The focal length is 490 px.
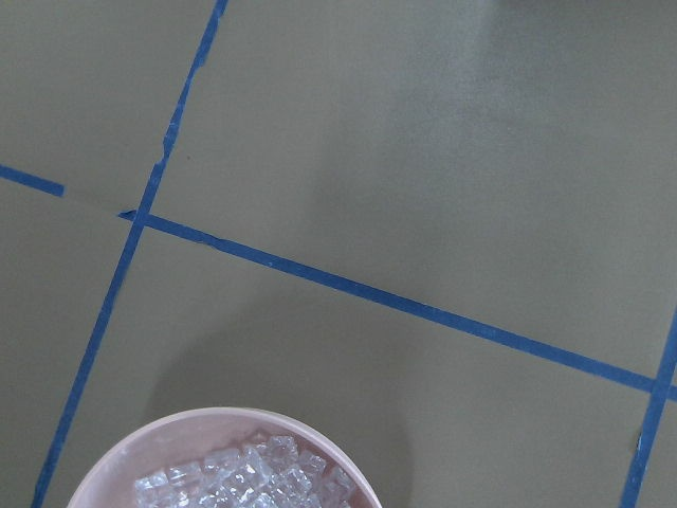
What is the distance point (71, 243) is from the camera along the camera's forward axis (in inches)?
15.63

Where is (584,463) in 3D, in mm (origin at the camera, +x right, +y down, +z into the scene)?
(169, 146, 338)

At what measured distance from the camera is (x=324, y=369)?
36.4 centimetres

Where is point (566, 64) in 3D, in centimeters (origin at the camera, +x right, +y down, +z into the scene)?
(17.2, -14.3, 37.0)

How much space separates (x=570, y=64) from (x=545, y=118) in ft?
0.15

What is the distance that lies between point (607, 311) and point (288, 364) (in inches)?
9.20

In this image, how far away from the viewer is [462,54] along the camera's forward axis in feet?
1.25

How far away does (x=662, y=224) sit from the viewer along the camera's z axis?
0.35 metres

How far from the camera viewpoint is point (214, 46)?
403 mm

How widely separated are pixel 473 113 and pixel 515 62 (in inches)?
2.01

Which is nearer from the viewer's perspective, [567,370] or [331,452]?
[331,452]

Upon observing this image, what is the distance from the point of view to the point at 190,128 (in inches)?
15.62

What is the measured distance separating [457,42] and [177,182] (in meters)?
0.25

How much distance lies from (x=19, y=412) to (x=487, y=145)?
420 millimetres

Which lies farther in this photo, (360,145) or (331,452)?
(360,145)

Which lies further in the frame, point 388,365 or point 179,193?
point 179,193

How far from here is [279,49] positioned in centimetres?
39.6

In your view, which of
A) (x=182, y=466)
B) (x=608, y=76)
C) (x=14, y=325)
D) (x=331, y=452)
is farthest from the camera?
(x=14, y=325)

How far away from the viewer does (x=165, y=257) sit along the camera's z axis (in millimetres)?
387

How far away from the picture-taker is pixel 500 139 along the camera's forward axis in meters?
0.37

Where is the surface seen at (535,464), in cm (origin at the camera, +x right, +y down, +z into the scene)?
(13.7, 14.8, 34.1)

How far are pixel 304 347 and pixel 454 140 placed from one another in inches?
7.64

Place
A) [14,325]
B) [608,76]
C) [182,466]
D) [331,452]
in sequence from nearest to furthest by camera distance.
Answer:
[331,452] < [182,466] < [608,76] < [14,325]
